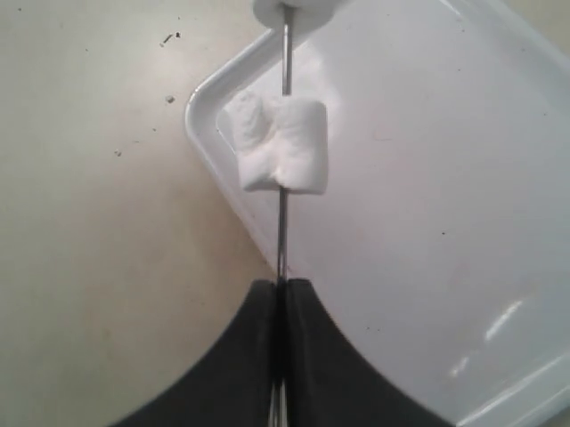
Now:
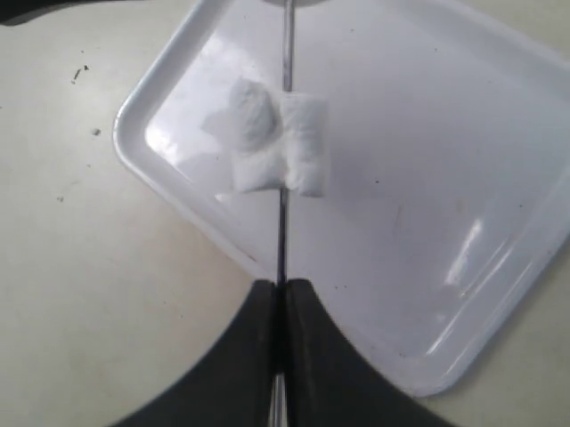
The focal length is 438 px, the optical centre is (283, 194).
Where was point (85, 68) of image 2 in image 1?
[177, 35]
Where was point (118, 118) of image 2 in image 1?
[195, 93]
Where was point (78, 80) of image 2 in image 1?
[167, 45]
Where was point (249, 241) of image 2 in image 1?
[289, 249]
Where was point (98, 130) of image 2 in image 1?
[173, 98]
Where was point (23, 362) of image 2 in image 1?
[39, 299]
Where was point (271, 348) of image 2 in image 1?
on the gripper
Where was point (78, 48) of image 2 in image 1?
[176, 14]
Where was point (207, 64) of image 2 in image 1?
[297, 63]
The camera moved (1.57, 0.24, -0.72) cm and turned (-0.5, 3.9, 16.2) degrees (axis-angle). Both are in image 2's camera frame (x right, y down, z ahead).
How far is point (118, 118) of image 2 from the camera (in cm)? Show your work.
In image 1: (195, 93)
Lens distortion: small
With the camera's turn undone = (195, 93) rotated by (0.5, -3.9, -16.2) degrees = (138, 121)
Disparity in x = 138 - 118 = 20 px
Pixels from centre = 138 - 283 = -145 px
Depth = (focal length * move right - pixels from centre * move ahead) / disparity = (438 * 1.57 - (-145) * (-0.72)) / 20 = (687.66 - 104.4) / 20 = 583.26 / 20 = 29.2 cm
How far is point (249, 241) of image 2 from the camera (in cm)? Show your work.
In image 1: (289, 249)
Lens distortion: small
With the camera's turn undone = (289, 249) rotated by (0.5, -3.9, -16.2) degrees = (274, 246)
Disparity in x = 274 - 249 = 25 px
Pixels from centre = 274 - 283 = -9 px
Depth = (focal length * move right - pixels from centre * move ahead) / disparity = (438 * 1.57 - (-9) * (-0.72)) / 25 = (687.66 - 6.48) / 25 = 681.18 / 25 = 27.2 cm
